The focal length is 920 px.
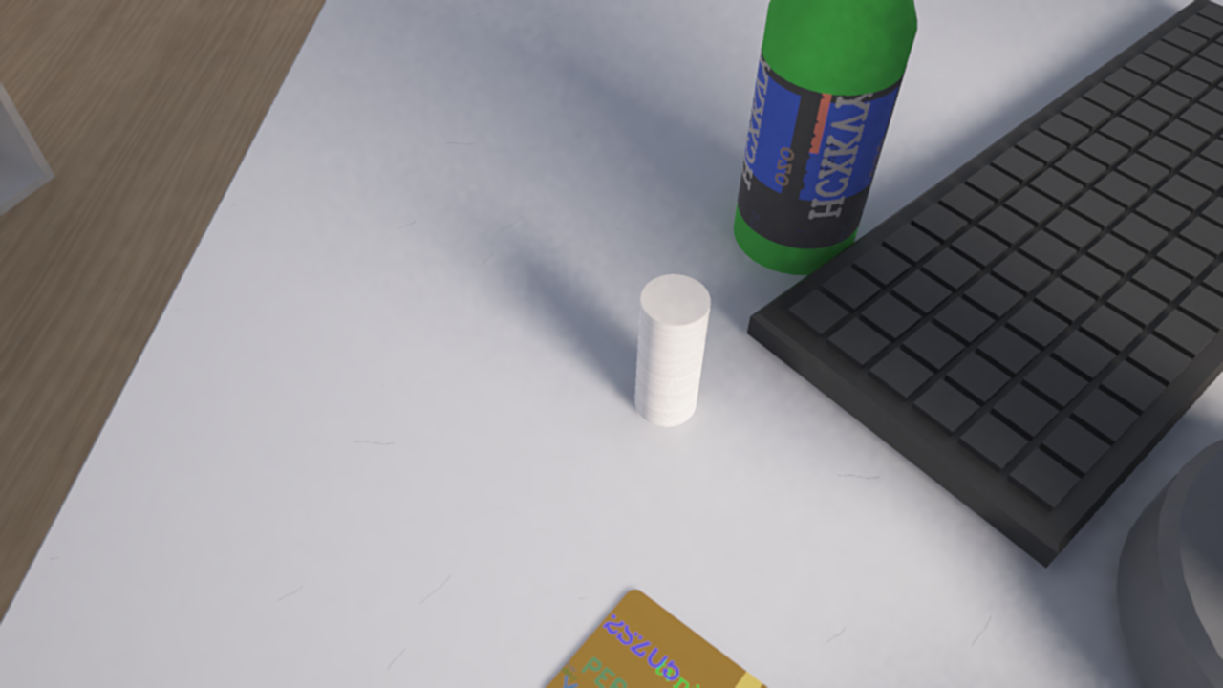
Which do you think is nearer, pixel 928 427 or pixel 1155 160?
pixel 928 427

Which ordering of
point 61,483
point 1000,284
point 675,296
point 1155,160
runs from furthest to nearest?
point 61,483, point 1155,160, point 1000,284, point 675,296

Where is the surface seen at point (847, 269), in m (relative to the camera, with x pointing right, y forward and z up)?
(0.091, 0.355, 0.029)

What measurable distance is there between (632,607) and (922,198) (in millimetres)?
217

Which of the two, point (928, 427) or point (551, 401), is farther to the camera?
point (551, 401)

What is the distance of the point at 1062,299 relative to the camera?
1.136 ft

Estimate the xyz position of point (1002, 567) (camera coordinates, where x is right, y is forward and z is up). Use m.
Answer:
(0.125, 0.293, -0.071)

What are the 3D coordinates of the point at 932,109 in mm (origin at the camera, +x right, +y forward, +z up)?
(158, 451, 116)

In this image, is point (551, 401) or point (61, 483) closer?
point (551, 401)

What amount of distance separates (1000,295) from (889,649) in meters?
0.146

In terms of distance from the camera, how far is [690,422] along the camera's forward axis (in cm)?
32.8

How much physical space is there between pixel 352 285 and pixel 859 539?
217 mm

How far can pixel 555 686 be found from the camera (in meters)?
0.266

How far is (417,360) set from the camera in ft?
1.130

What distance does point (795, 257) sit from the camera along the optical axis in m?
0.369

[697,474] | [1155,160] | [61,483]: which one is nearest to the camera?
[697,474]

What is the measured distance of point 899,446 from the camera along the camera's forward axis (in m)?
0.316

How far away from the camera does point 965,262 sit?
0.358m

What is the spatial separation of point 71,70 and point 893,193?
1.835 metres

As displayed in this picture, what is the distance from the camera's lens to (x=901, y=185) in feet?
1.357

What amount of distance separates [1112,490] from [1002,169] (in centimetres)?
15.8

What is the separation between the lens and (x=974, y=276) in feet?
1.167

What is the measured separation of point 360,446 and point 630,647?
0.384ft
